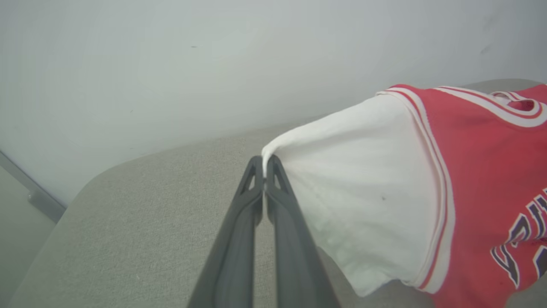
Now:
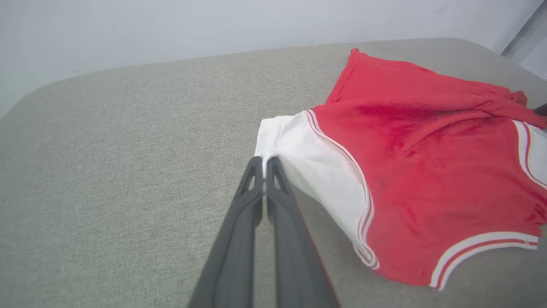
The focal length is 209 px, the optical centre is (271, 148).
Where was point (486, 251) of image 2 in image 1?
out of view
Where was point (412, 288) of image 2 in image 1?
out of view
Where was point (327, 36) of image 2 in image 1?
[364, 93]
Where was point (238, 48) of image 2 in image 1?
[277, 116]
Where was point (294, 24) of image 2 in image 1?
[330, 87]
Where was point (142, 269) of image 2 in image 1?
out of view
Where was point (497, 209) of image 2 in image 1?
out of view
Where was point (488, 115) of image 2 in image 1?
out of view
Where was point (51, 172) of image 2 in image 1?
[110, 281]
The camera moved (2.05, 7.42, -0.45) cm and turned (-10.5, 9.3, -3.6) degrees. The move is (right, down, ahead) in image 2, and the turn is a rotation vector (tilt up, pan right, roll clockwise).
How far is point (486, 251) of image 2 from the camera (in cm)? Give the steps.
In image 1: out of view, so can't triangulate
Depth ≈ 18.9 cm
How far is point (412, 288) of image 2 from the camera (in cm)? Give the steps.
In image 1: out of view, so can't triangulate
Depth ≈ 17.4 cm
